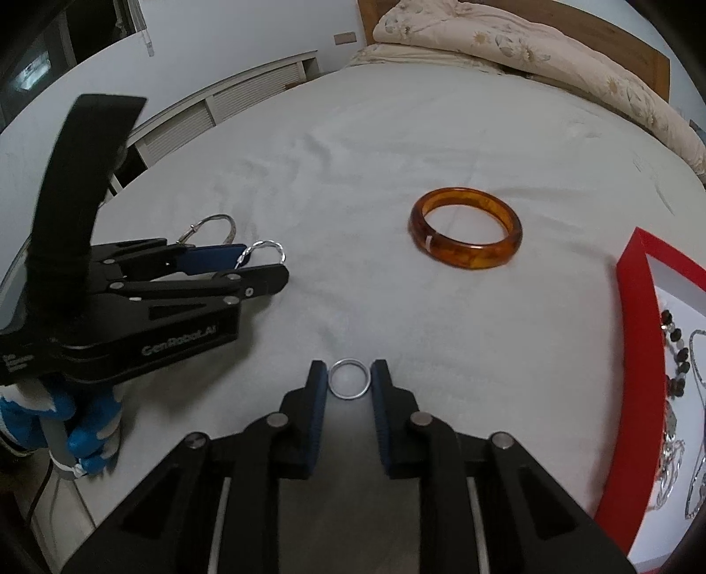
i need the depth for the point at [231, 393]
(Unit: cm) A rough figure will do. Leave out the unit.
13

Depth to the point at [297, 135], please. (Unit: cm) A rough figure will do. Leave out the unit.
35

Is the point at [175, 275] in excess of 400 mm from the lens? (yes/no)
no

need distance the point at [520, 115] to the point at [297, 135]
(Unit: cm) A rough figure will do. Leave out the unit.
38

